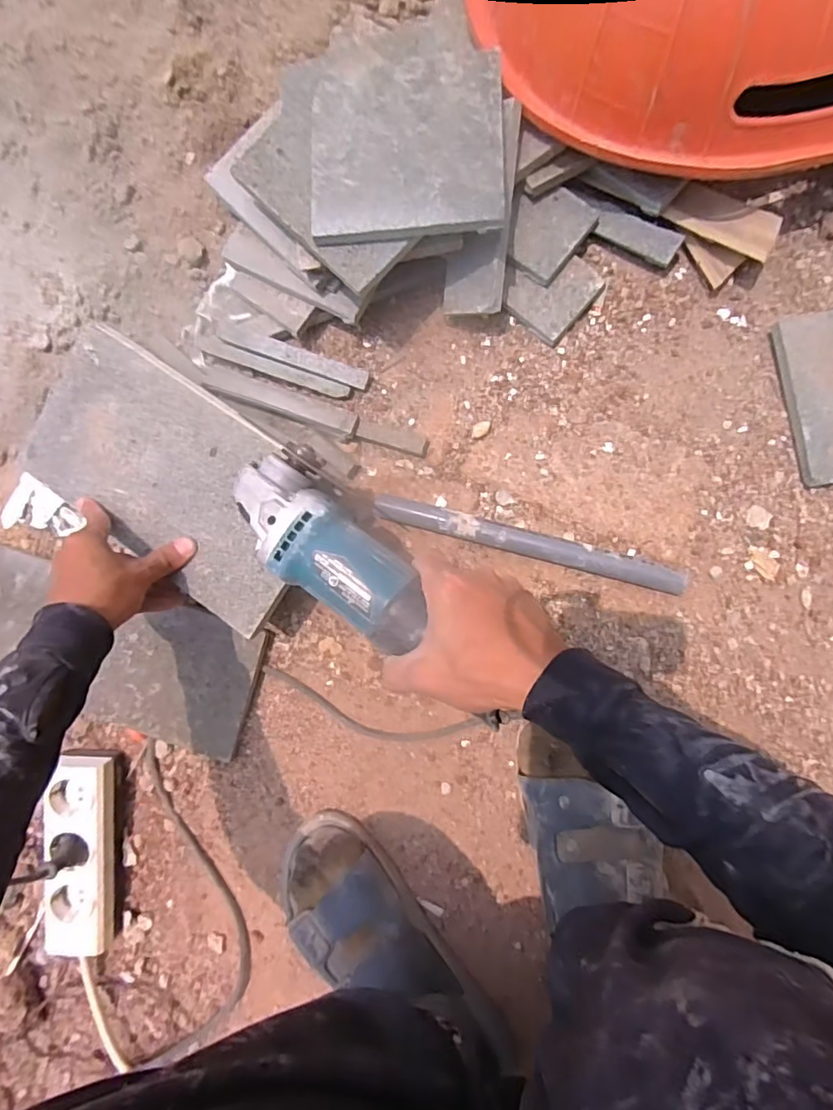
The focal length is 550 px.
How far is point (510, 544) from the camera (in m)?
0.469
